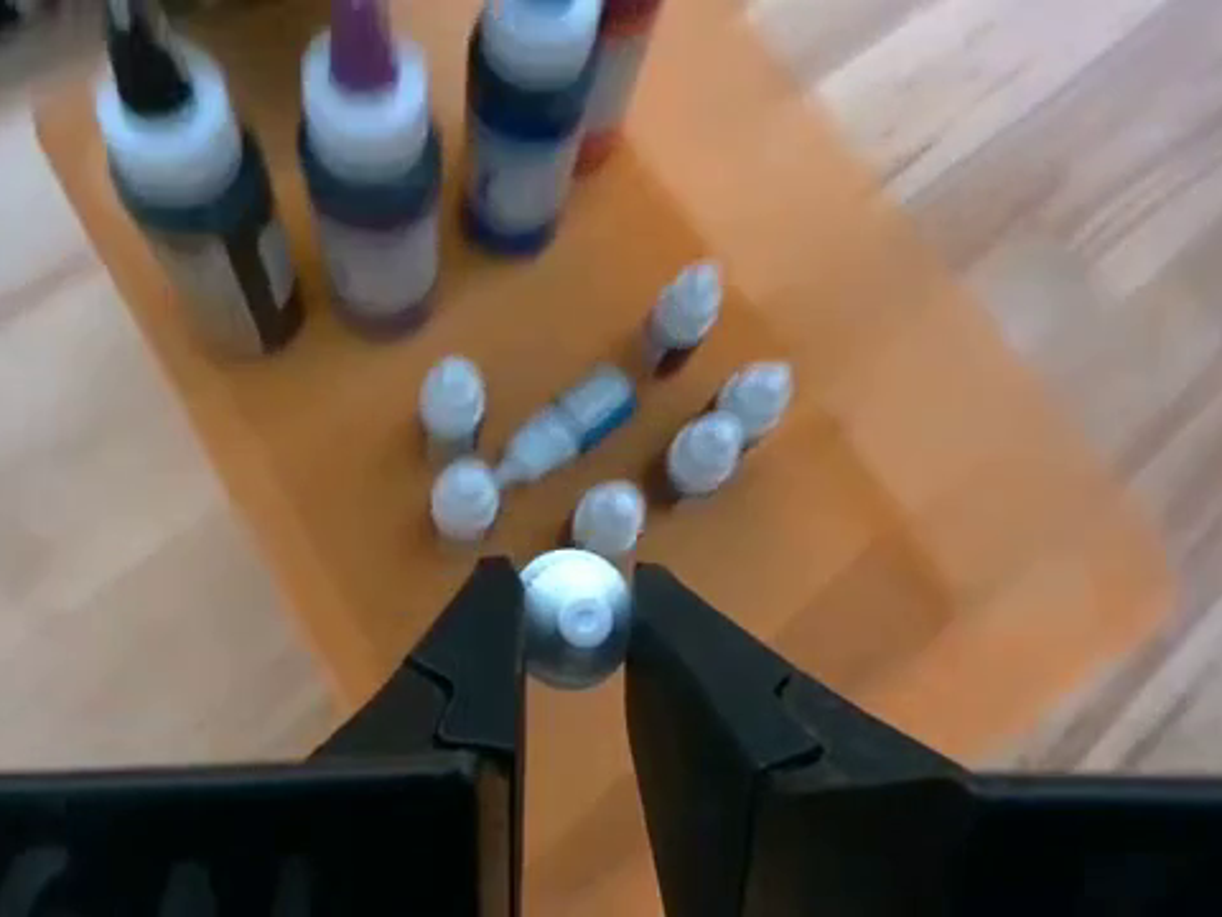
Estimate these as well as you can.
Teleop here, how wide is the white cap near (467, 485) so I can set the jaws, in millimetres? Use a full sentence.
The breadth of the white cap near (467, 485) is about 17 millimetres.
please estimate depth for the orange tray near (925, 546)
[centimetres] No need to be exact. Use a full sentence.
The estimated depth of the orange tray near (925, 546) from the camera is 26 centimetres.
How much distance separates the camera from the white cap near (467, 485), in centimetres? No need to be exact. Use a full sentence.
Looking through the camera, the white cap near (467, 485) is about 21 centimetres away.
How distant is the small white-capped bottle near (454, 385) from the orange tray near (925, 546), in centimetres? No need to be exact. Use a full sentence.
A string stretched from the orange tray near (925, 546) to the small white-capped bottle near (454, 385) would measure 16 centimetres.
